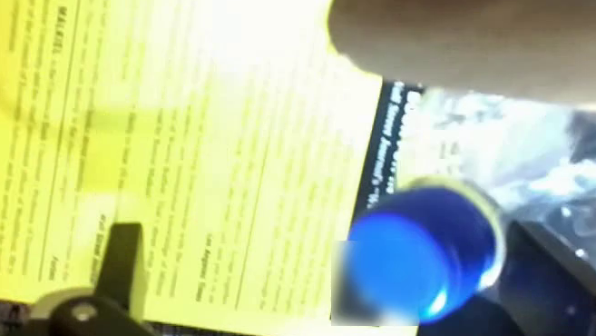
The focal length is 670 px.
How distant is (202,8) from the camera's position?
0.225m

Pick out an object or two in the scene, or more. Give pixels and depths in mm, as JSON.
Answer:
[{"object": "yellow book", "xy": [125, 108], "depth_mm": 230}]

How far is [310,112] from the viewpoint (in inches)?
9.55

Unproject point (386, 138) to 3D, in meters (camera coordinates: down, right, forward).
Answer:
(-0.011, 0.032, 0.251)

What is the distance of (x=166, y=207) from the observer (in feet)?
0.787

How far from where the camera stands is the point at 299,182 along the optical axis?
0.247 m

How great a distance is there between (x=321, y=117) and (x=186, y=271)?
76 mm

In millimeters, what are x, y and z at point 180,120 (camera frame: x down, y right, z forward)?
(-17, -42, 234)

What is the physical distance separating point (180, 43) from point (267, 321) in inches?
4.32

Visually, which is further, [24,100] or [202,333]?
[202,333]

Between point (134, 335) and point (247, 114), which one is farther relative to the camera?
point (247, 114)

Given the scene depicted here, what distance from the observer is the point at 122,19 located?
22.2cm

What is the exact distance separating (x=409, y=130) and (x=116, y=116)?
10.7 centimetres

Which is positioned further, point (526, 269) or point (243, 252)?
point (243, 252)

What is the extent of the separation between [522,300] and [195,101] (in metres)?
0.126

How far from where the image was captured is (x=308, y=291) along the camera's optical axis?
25.6 centimetres

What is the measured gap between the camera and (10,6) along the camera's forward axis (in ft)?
0.699

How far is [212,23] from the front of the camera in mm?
228
